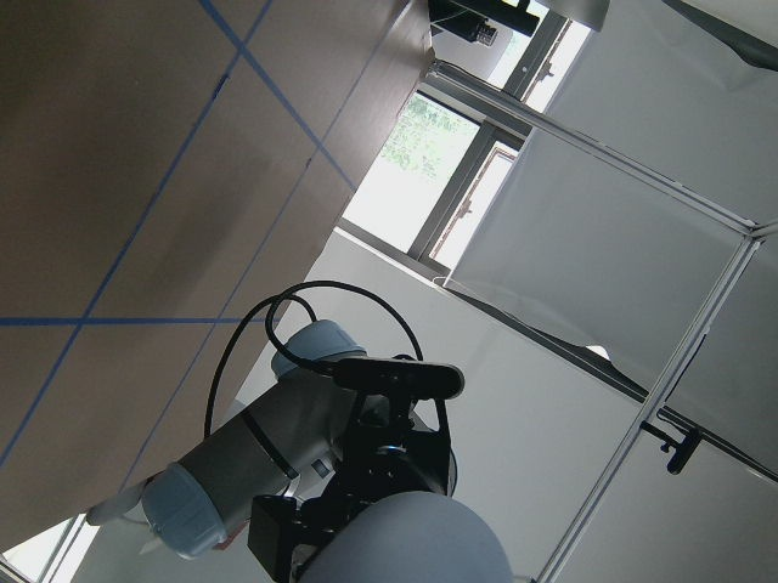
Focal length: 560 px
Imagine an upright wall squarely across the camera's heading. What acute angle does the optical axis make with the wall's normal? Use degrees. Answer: 8
